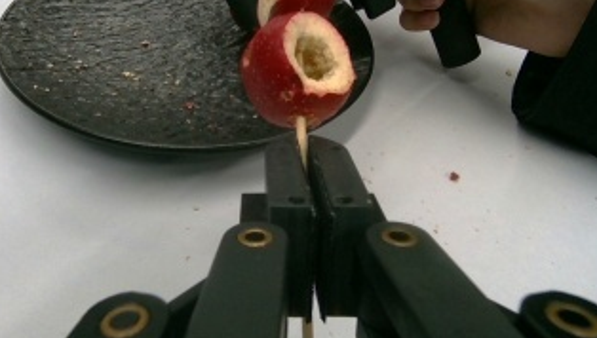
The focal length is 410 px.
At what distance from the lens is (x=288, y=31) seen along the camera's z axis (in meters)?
0.101

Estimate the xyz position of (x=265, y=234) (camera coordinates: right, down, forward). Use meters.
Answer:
(-0.006, 0.011, 0.073)

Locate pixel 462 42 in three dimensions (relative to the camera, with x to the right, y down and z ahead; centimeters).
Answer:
(9.8, -7.6, 25.2)

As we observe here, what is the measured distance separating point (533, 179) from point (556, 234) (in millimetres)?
34

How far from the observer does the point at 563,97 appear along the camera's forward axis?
22.7cm

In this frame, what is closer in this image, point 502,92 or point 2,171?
point 2,171

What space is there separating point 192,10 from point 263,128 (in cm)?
12.5

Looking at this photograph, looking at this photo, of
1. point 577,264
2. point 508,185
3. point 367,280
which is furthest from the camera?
point 508,185

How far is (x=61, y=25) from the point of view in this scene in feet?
0.718

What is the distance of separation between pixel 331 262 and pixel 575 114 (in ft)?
0.689

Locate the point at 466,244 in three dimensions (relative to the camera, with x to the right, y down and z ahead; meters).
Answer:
(0.073, 0.032, 0.188)

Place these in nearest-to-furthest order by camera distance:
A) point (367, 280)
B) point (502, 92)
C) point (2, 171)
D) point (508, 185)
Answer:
point (367, 280)
point (2, 171)
point (508, 185)
point (502, 92)

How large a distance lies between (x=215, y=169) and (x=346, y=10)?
0.481ft

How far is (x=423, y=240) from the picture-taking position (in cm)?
7.2

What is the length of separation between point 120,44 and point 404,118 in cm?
16.8

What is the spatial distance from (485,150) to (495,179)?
0.068 ft

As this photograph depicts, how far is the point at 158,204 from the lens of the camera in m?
0.173

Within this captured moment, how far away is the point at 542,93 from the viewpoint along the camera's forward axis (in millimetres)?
236

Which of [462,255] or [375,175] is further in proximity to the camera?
[375,175]

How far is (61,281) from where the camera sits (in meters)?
0.144

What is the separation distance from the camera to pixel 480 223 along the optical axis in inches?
7.79

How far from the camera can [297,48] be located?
4.03 inches

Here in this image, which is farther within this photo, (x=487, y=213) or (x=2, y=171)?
(x=487, y=213)
